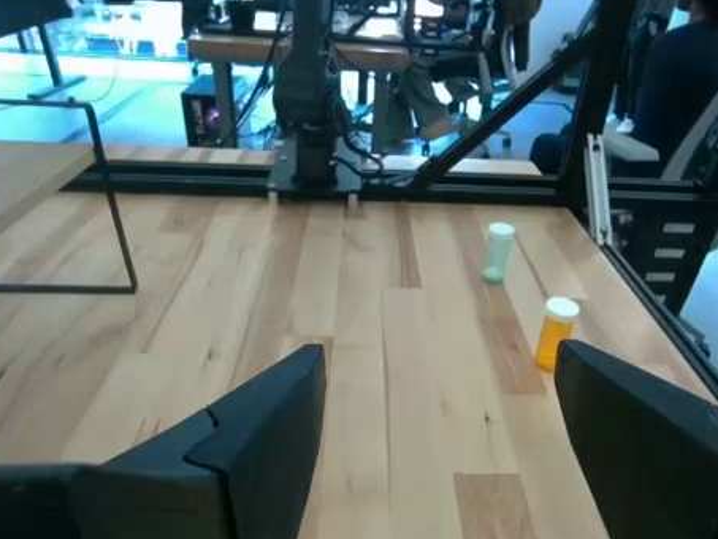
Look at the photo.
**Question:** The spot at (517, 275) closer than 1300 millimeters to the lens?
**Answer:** yes

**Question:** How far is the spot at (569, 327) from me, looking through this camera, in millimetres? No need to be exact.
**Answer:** roughly 409 millimeters

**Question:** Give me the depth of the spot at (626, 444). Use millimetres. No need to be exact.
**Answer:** roughly 76 millimeters

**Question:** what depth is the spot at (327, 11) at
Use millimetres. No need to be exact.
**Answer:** roughly 627 millimeters

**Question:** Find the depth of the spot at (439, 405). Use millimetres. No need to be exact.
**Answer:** roughly 398 millimeters

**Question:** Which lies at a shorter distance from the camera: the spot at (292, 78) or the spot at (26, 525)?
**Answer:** the spot at (26, 525)

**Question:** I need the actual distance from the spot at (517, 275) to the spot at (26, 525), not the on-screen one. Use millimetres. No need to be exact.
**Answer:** roughly 566 millimeters

